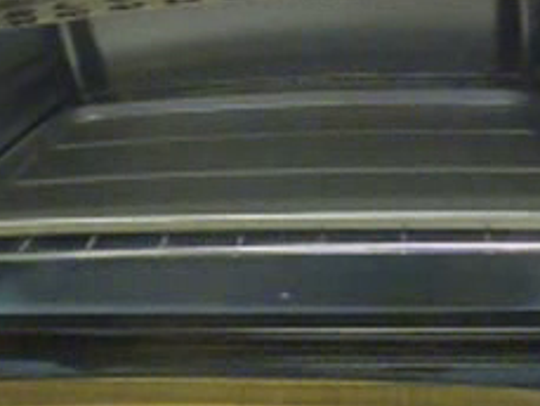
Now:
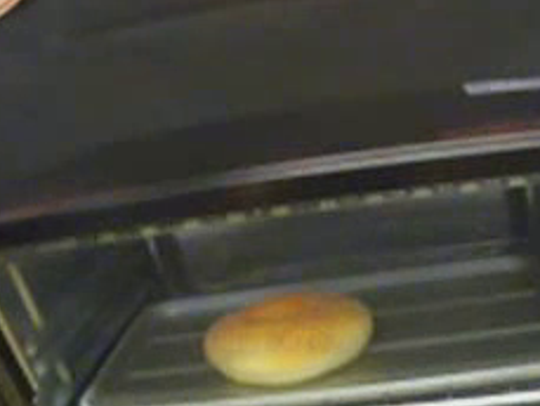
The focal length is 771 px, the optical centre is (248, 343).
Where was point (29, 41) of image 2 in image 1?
out of view
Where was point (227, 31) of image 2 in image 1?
out of view
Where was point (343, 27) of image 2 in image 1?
out of view
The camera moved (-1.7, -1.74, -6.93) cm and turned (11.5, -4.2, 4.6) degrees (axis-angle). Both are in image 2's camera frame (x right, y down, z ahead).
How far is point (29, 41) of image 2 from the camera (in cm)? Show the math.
Match in image 1: out of view, so can't triangulate
Depth ≈ 73.3 cm
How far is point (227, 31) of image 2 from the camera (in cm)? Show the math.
Match in image 1: out of view, so can't triangulate
Depth ≈ 69.3 cm
